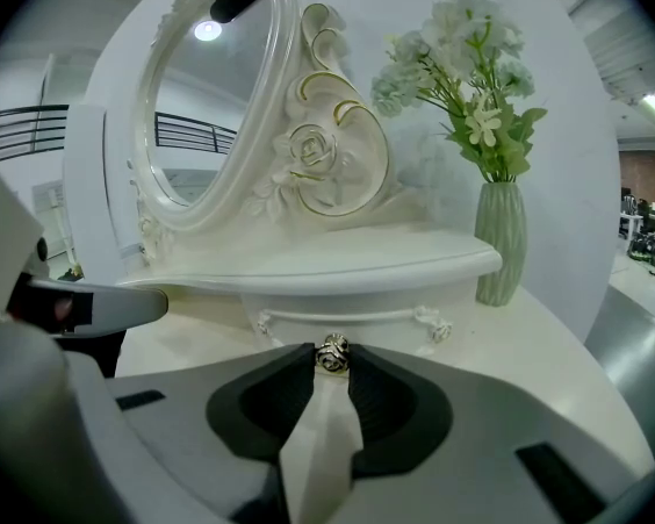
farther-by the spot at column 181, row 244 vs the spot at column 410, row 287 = 0.25 m
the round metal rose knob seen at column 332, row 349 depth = 0.10 m
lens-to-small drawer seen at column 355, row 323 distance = 0.11 m
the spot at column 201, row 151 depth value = 3.32 m
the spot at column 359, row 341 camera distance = 0.11 m
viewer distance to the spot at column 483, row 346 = 0.11 m
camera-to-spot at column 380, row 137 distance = 0.16 m
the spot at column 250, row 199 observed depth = 0.24 m
